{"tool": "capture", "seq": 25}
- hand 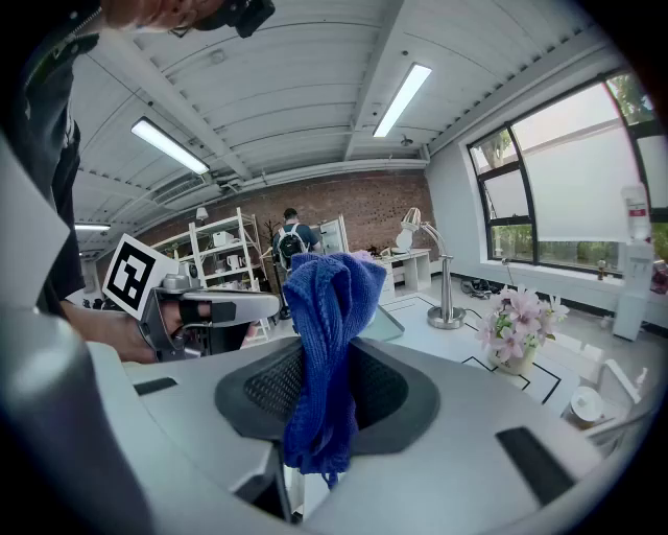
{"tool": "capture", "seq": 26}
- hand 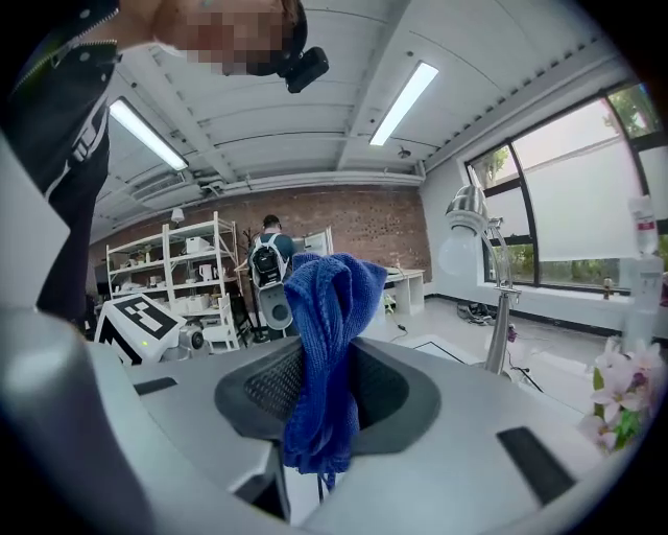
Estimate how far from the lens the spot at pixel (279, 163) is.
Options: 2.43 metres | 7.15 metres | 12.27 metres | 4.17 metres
2.43 metres

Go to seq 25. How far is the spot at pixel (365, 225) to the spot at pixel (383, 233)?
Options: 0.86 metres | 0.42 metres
0.42 metres

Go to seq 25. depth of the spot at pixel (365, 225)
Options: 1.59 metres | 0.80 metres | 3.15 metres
3.15 metres

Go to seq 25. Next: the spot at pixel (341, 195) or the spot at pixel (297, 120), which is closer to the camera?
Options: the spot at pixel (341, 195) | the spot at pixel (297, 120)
the spot at pixel (297, 120)

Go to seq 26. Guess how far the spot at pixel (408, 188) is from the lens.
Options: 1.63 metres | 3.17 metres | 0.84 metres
3.17 metres

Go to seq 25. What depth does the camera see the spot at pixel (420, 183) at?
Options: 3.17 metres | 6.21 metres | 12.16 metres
3.17 metres

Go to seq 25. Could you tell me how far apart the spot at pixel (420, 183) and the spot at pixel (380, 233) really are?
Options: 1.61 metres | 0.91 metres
1.61 metres

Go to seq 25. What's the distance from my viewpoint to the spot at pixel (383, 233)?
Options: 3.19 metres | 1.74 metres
3.19 metres

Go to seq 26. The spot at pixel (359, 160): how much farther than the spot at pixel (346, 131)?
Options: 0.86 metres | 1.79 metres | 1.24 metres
0.86 metres

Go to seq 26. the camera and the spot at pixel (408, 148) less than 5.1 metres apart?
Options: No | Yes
Yes

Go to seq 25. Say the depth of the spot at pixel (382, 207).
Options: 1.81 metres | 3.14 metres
3.14 metres

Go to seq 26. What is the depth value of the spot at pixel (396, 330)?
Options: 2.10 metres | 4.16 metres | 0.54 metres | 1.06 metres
2.10 metres

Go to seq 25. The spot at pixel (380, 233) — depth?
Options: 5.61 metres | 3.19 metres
3.19 metres

